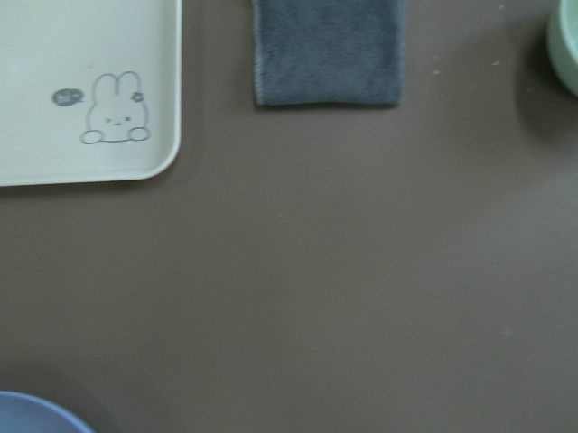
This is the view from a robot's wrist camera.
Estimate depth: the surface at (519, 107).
34.4 centimeters
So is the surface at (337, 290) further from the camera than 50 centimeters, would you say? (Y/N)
N
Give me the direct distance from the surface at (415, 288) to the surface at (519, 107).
17.2 centimeters
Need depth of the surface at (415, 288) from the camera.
33.1 centimeters
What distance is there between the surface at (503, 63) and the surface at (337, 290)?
23.5 centimeters
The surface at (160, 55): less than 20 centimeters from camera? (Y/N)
N
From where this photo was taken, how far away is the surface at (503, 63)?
34.9 centimeters
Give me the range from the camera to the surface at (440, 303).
32.8 centimeters
